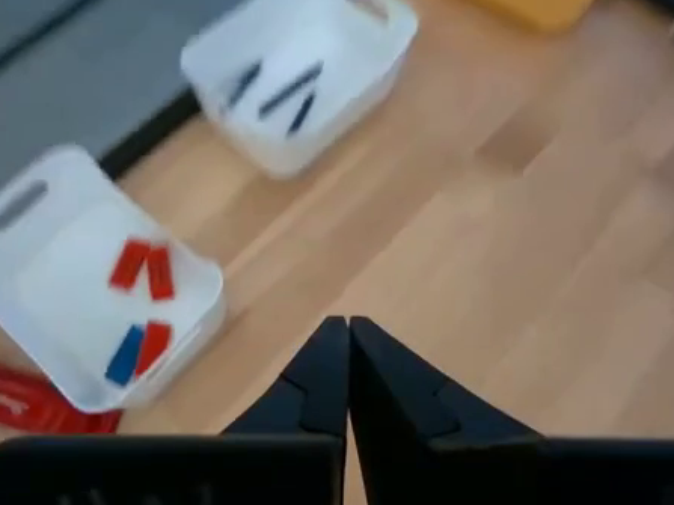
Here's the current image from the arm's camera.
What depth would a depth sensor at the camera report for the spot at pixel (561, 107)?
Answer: 0.535 meters
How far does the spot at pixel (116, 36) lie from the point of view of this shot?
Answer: 1.616 meters
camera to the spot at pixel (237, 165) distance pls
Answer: 0.488 meters
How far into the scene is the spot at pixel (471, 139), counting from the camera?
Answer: 0.514 meters
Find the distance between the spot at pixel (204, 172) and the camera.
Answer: 0.483 meters
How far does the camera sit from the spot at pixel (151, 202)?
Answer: 0.467 meters
